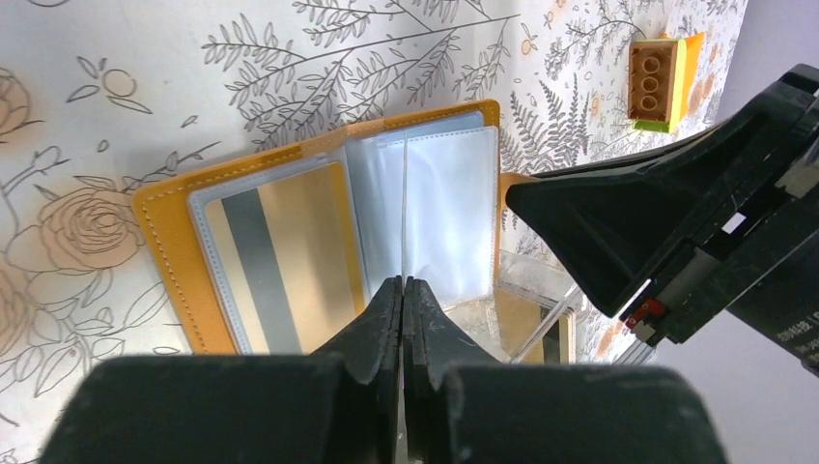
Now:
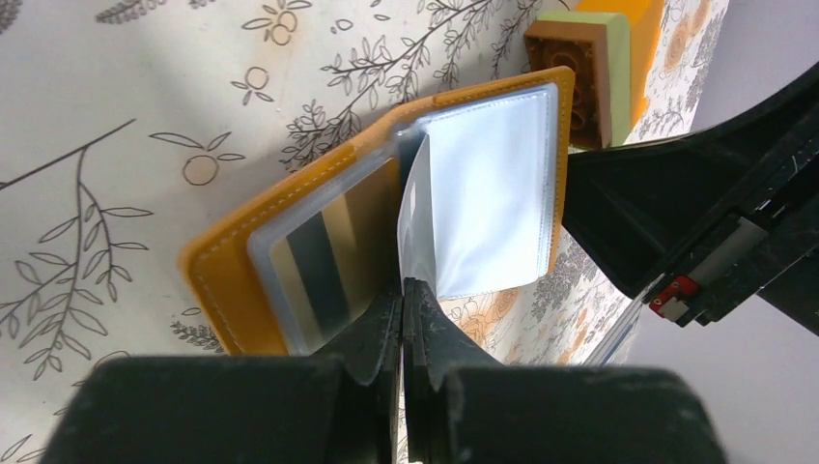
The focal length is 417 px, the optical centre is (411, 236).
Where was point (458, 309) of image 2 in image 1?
hidden
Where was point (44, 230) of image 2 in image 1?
[489, 44]
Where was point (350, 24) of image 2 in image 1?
[577, 9]
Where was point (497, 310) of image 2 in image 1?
hidden
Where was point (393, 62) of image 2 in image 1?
[585, 34]
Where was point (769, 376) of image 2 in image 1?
[776, 396]
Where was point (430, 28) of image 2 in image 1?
[599, 25]
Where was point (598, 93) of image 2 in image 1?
[669, 81]
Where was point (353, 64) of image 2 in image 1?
[574, 27]
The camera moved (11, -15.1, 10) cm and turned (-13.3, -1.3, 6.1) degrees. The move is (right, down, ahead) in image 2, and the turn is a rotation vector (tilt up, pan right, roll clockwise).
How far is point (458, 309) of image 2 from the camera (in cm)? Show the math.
Same point in image 1: hidden, so can't triangulate
Depth by eye ≈ 23.0 cm
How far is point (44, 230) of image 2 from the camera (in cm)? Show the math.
Same point in image 1: (489, 44)
Lens distortion: small
With the camera's turn undone = (489, 44) rotated by (13.3, 1.3, -6.1) degrees = (482, -101)
Shift in x = 482 - 44 = 438 px
Pixels from centre = 482 - 411 = 71 px
Depth = (focal length × move right - pixels from centre × move ahead) / shift = (417 × 11 - 71 × 10) / 438 = (4587 - 710) / 438 = 3877 / 438 = 8.9 cm
